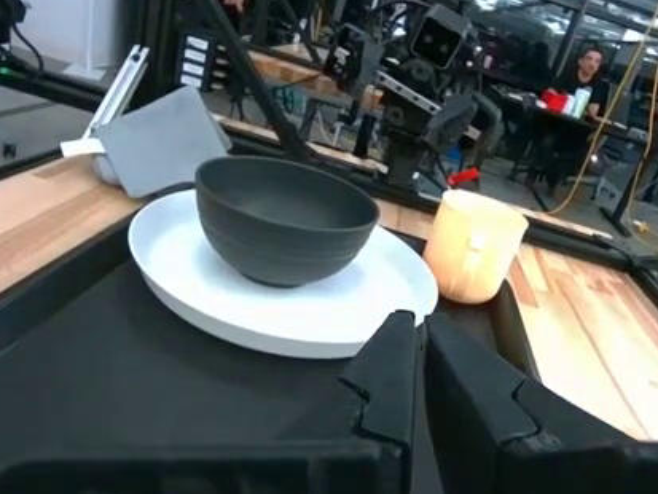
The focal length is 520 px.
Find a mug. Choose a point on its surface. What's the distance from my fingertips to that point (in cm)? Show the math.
Where the fingertips would meet: at (426, 342), depth ≈ 10.9 cm
Mug: at (480, 225), depth ≈ 47.5 cm
Forward = object depth − fingertip depth = 47.5 − 10.9 = 36.6 cm
Right of the fingertips ≈ 8.5 cm
Down from the fingertips ≈ -4.4 cm
Total distance = √(forward² + right² + down²) = √(36.6² + 8.5² + (-4.4)²) = 37.8 cm
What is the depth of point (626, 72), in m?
4.277
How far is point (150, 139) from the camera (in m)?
0.530
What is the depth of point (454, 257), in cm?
48.4
